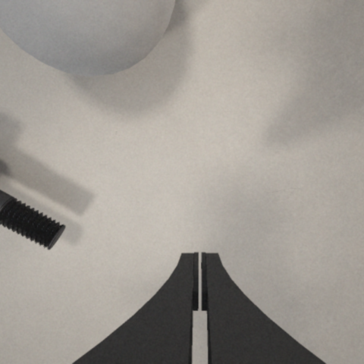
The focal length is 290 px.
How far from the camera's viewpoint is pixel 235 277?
188 mm

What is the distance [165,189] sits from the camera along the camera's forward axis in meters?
0.17

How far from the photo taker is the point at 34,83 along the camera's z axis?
152mm

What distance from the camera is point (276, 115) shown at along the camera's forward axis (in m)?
0.15

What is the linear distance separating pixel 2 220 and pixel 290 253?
165mm

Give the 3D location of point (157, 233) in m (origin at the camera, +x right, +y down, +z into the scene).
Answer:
(-0.015, 0.032, 0.180)

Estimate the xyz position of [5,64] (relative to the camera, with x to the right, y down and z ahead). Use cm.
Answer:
(-8.9, -5.9, 15.0)

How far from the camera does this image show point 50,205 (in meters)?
0.18

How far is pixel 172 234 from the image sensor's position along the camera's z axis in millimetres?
180

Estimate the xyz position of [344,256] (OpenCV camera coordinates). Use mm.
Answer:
(101, 47, 176)

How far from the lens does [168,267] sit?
18.9 centimetres

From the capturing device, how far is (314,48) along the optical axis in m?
0.14

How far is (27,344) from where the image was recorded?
0.23 meters

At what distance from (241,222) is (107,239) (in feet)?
0.28
